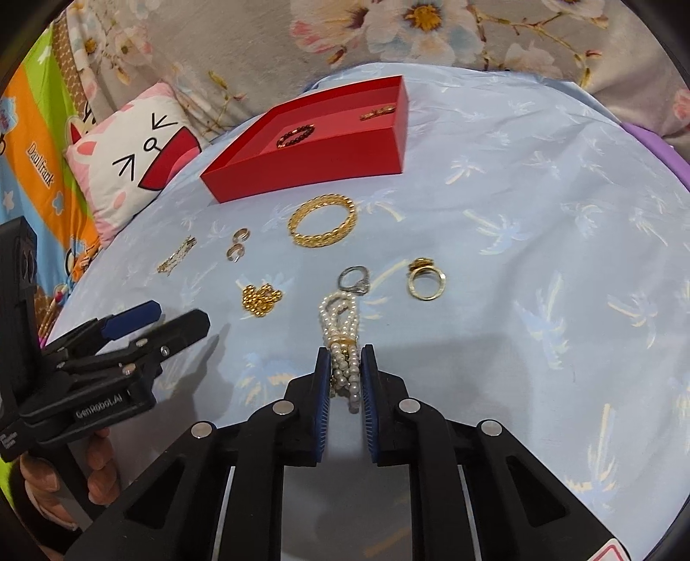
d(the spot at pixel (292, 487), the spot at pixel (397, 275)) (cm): 13.1
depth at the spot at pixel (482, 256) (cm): 14.8
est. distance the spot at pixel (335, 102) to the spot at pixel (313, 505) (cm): 50.7
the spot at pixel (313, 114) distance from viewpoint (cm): 40.3
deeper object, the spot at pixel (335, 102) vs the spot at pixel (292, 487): spot at pixel (335, 102)
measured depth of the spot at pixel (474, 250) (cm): 15.3
